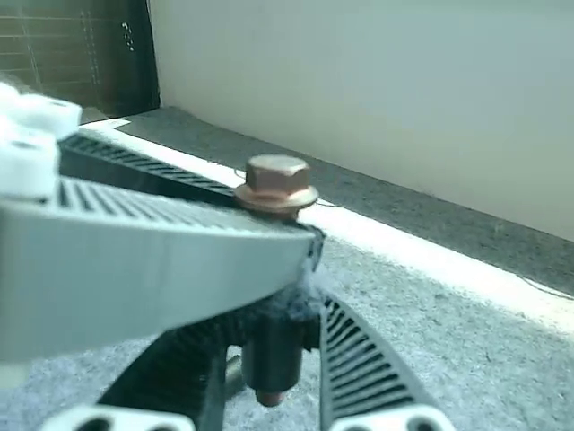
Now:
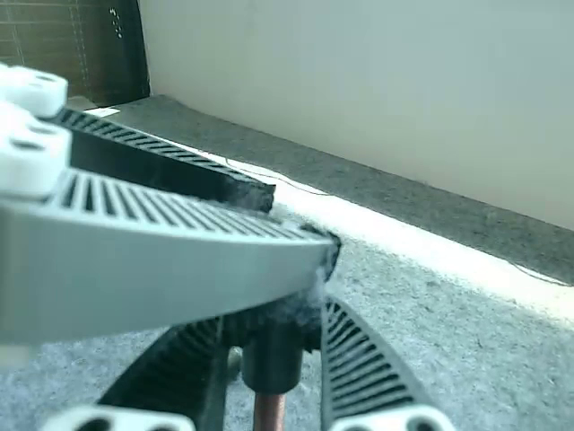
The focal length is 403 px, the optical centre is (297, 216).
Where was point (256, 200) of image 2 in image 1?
moved
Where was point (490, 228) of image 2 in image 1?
[497, 241]
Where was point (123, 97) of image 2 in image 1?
[133, 108]
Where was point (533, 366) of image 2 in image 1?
[542, 381]
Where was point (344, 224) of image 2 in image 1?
[352, 235]
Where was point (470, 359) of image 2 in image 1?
[478, 373]
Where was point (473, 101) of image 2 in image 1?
[480, 115]
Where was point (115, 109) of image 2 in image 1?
[126, 120]
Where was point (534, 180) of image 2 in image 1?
[541, 193]
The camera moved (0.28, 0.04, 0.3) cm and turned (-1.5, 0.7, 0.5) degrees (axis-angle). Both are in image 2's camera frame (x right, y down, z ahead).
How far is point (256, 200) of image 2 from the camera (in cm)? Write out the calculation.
In image 1: it moved, so can't triangulate
Estimated depth ≈ 11.2 cm
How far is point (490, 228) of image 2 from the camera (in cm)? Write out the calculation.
In image 1: (497, 241)
Lens distortion: small
Corrected for the turn = (497, 241) rotated by (1.5, -0.7, -0.5) degrees = (491, 229)
Shift in x = 491 - 490 = 1 px, too small to triangulate
Estimated depth ≈ 41.4 cm
